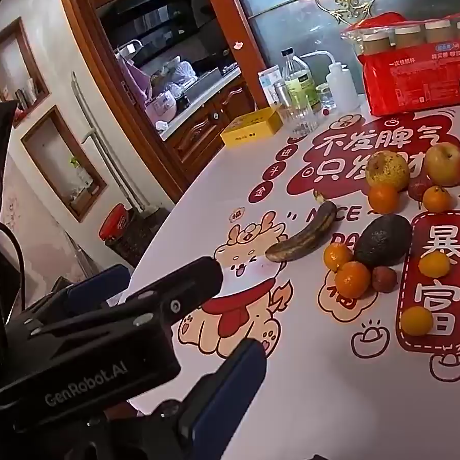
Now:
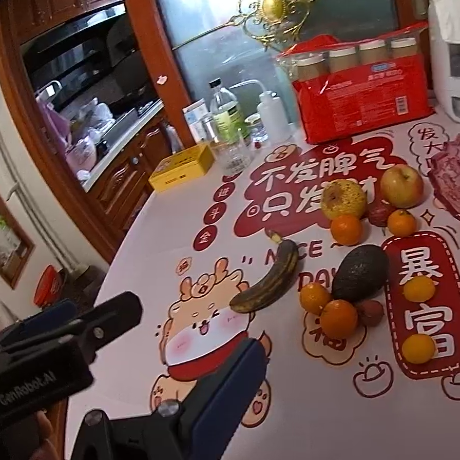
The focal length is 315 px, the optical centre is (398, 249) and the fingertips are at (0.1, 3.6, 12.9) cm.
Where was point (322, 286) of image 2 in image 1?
[348, 248]
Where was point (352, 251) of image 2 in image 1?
[378, 218]
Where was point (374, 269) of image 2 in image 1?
[392, 238]
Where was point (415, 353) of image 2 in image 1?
[412, 325]
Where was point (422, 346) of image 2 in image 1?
[420, 319]
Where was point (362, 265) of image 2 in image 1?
[382, 232]
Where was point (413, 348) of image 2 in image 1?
[411, 320]
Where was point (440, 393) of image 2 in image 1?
[427, 369]
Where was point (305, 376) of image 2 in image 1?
[313, 326]
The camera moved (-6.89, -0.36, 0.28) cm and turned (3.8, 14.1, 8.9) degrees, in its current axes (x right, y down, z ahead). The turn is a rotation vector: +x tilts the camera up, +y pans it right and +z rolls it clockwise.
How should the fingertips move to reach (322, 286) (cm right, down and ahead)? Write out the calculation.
Match in image 1: (348, 248)
Lens distortion: small
With the camera's turn undone = (348, 248) rotated by (-3.8, -14.1, -8.9) degrees = (266, 284)
Disparity in x = 266 - 322 = -56 px
Pixels from centre = 266 - 398 = -132 px
Depth = (focal length * move right - pixels from centre * move ahead) / disparity = (315 * (-6.89) - (-132) * 0.28) / (-56) = (-2170.35 - (-36.96)) / (-56) = -2133.39 / (-56) = 38.1 cm
Right of the camera: about -9.3 cm
Down from the camera: about 4.6 cm
Offset = (right, down, depth) - fingertips = (-9.3, 4.6, 38.1) - (0.1, 3.6, 12.9) = (-9.4, 1.0, 25.2) cm
If I closed now, would that point be between the fingertips? no
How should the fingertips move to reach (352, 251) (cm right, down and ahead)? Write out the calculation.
Match in image 1: (378, 218)
Lens distortion: small
With the camera's turn undone = (378, 218) rotated by (-3.8, -14.1, -8.9) degrees = (295, 248)
Disparity in x = 295 - 352 = -57 px
Pixels from centre = 295 - 398 = -103 px
Depth = (focal length * move right - pixels from centre * move ahead) / disparity = (315 * (-6.89) - (-103) * 0.28) / (-57) = (-2170.35 - (-28.84)) / (-57) = -2141.51 / (-57) = 37.6 cm
Right of the camera = (x - centre x) * depth / focal length = (352 - 398) * 37.6 / 315 = -5.5 cm
Down from the camera = (y - centre y) * depth / focal length = (251 - 249) * 37.6 / 315 = 0.2 cm
Offset = (right, down, depth) - fingertips = (-5.5, 0.2, 37.6) - (0.1, 3.6, 12.9) = (-5.6, -3.4, 24.7) cm
If I closed now, would that point be between the fingertips? no
